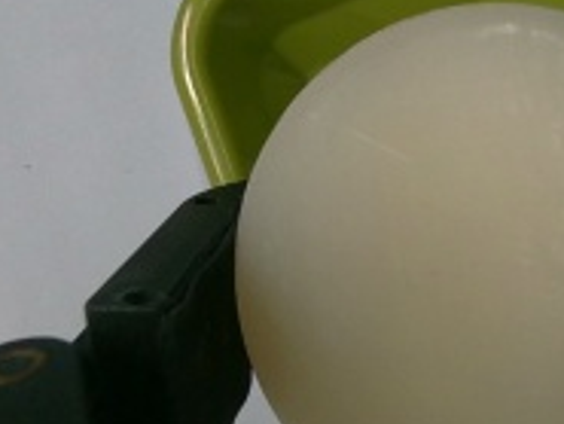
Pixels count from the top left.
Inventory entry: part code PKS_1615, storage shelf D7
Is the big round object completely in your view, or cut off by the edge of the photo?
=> Cut off by the edge
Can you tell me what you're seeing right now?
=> I see a large, smooth, cream-coloured round object beside a dark gripper part, with a shiny green tray-like object behind it and a pale surface in the background.
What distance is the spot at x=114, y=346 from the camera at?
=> 6.9 centimetres
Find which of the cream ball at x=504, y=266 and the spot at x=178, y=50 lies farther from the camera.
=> the spot at x=178, y=50
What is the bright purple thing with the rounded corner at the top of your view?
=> The thing with the rounded corner at the top is green, not purple, and it looks like a tray.
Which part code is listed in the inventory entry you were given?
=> The part code listed is PKS_1615.
